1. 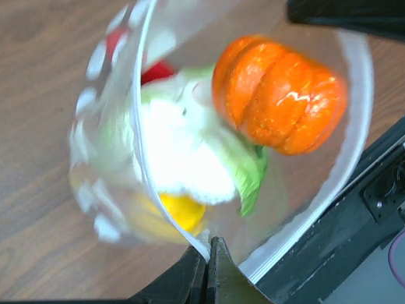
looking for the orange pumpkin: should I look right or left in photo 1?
right
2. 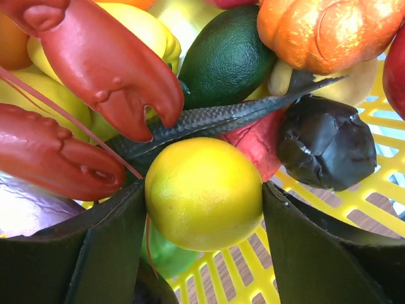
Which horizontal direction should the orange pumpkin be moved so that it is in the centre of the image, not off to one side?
left
